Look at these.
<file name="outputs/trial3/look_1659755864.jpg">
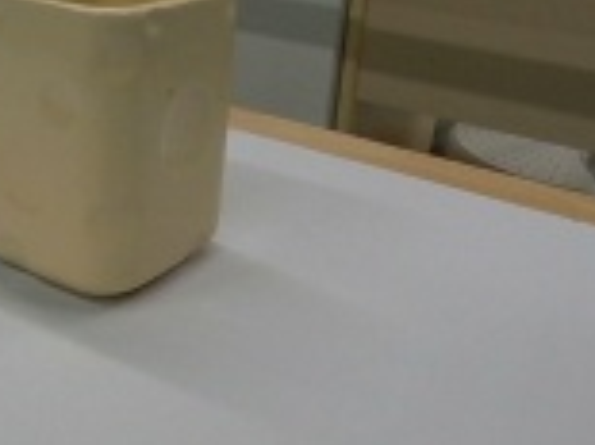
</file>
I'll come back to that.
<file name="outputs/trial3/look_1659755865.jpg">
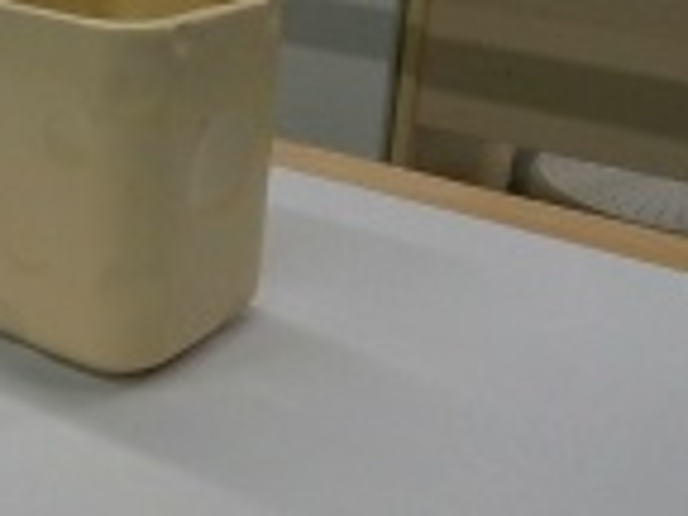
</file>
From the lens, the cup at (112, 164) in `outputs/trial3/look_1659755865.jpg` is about 27.6 cm away.
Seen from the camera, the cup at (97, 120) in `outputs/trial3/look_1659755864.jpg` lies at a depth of 26.9 cm.
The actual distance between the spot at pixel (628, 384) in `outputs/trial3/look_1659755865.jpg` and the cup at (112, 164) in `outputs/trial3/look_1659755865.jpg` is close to 17.8 cm.
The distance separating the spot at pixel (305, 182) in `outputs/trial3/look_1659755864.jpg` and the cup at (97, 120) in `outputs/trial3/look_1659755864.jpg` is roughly 17.9 cm.
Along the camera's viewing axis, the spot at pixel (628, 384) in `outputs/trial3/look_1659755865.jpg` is 34.1 cm out.
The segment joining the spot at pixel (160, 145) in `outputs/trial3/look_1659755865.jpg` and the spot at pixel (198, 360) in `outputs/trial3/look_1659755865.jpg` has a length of 8.0 cm.
